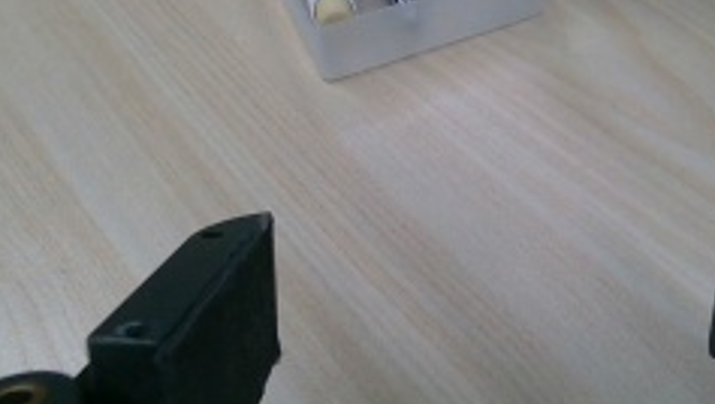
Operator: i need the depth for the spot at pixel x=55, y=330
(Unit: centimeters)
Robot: 15.0 cm
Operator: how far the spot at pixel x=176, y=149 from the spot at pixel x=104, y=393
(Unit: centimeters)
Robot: 11.4 cm
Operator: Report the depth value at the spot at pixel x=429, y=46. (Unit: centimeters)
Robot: 18.4 cm
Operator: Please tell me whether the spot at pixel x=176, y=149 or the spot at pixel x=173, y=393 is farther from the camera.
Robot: the spot at pixel x=176, y=149
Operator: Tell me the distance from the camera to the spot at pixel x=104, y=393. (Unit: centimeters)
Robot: 6.7 cm
